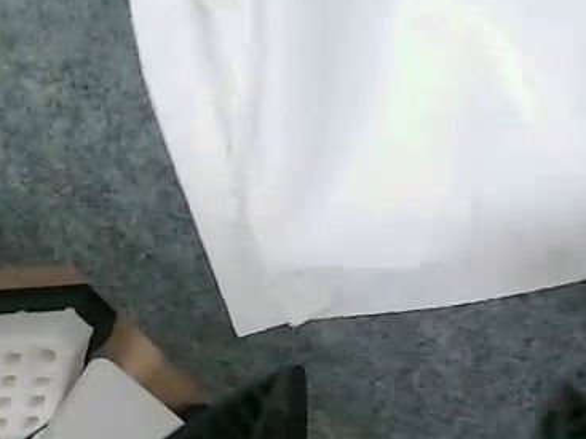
What's the distance to the spot at (x=530, y=146) from the camera position?
16.3 centimetres.
Say the depth of the spot at (x=415, y=80).
16.3 centimetres.
how far is it the spot at (x=530, y=146) to the spot at (x=59, y=192)
12.6 centimetres.
